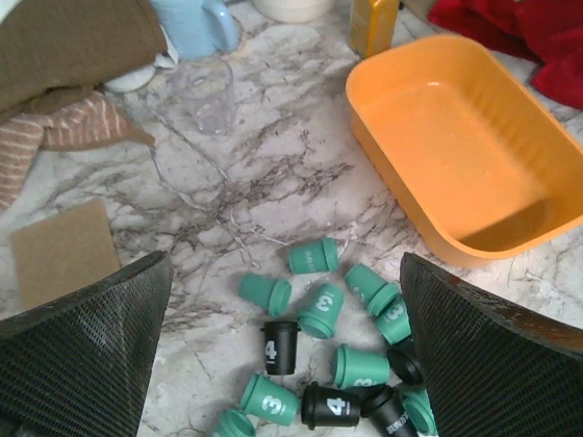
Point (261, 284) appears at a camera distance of 36.5 cm.
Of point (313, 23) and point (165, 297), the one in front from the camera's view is point (165, 297).
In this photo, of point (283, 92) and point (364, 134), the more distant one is point (283, 92).
